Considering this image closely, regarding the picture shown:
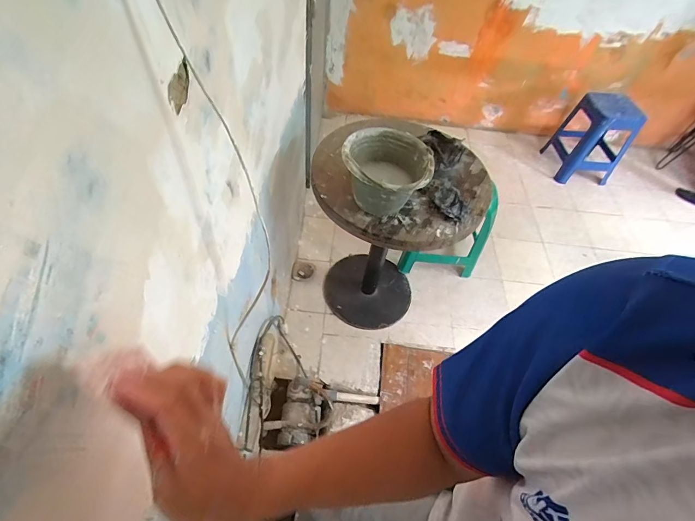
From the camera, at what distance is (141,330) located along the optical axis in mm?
433

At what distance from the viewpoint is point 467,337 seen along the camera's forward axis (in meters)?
1.687

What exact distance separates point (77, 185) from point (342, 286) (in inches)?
59.61

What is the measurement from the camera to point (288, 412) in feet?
4.704

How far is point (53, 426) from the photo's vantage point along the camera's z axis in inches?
11.96

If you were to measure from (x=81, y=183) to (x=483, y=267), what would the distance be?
1.831m

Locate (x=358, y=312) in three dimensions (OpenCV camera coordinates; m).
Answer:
(0.051, 0.245, 1.725)

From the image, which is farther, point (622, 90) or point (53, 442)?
point (622, 90)

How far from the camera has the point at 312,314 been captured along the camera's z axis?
1686 millimetres

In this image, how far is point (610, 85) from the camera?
2.227m

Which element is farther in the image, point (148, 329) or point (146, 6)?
point (148, 329)

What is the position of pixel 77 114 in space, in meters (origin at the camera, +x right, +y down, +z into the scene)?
(-0.218, -0.118, 0.293)

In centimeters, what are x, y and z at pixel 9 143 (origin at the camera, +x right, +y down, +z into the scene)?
(-22.2, -7.7, 23.8)

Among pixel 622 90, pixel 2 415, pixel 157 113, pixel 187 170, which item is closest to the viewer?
pixel 2 415

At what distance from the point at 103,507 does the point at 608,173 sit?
2934 millimetres

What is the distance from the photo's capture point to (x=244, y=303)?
0.929 metres

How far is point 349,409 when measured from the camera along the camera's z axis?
1.464 metres

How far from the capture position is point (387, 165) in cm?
108.5

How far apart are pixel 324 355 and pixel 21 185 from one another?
4.640 ft

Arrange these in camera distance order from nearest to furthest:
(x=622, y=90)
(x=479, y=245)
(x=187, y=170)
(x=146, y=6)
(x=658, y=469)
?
(x=658, y=469)
(x=146, y=6)
(x=187, y=170)
(x=479, y=245)
(x=622, y=90)

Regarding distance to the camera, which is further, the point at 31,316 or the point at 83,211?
the point at 83,211

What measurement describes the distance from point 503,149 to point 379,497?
271.6cm

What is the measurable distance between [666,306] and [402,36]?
2.831 metres
